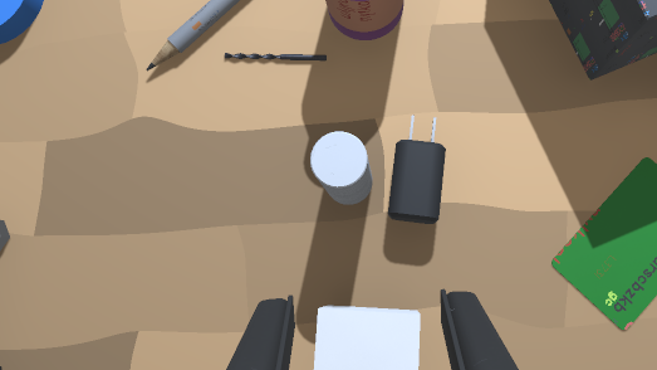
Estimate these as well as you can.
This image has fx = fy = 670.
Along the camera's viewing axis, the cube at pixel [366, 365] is 0.326 meters out.
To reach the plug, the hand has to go right.
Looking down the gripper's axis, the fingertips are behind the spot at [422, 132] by 0.270 meters.
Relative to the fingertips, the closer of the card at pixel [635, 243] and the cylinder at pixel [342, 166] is the cylinder.
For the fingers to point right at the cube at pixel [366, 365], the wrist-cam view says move down.
